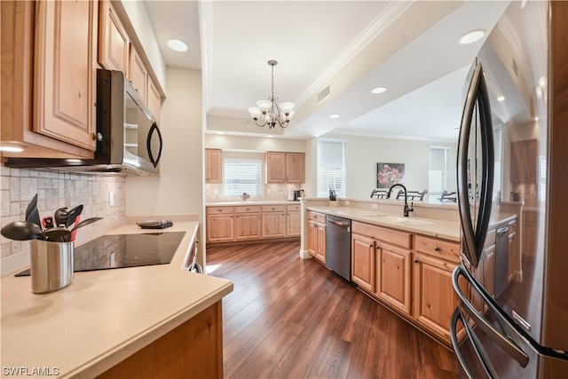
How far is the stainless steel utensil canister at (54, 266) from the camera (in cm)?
74.7
